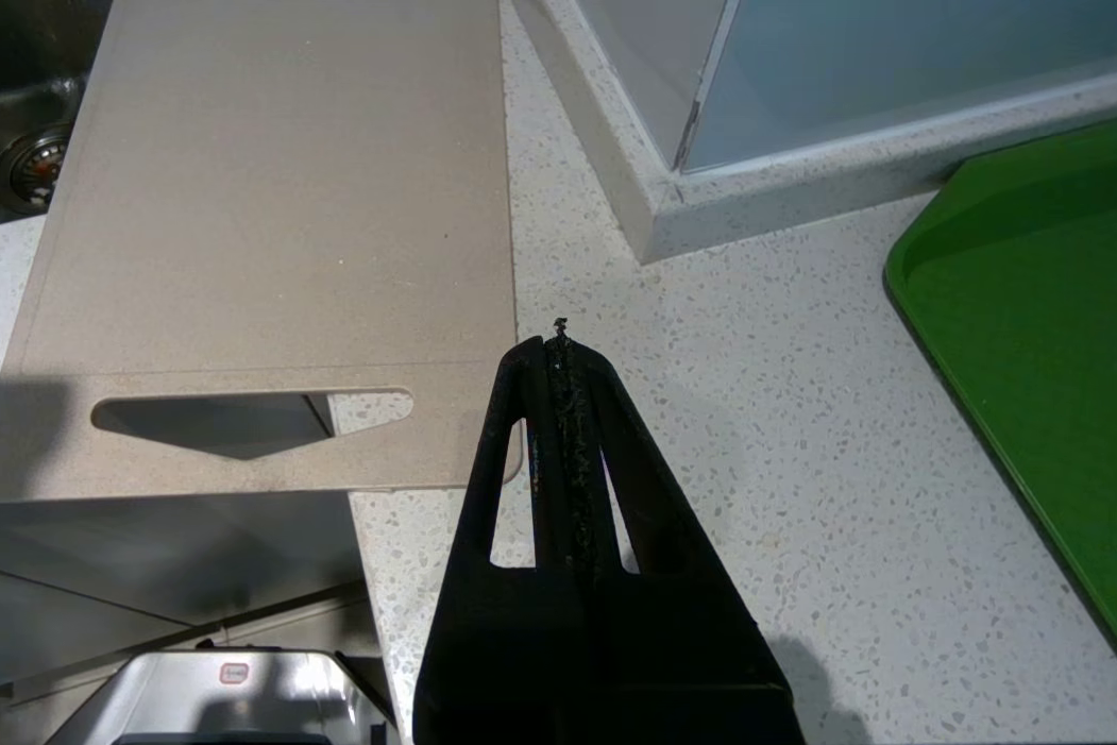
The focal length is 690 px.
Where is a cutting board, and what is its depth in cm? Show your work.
Position in the image: (272, 235)
Edge pixels: (37, 251), (511, 251)
Apparent size = 511 − 37 = 474 px
True size ≈ 26.3 cm
Distance from the camera = focal length × true size / apparent size = 690 × 26.3 / 474 = 38.3 cm
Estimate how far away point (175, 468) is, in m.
0.307
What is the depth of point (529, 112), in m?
0.415
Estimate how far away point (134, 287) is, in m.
0.366
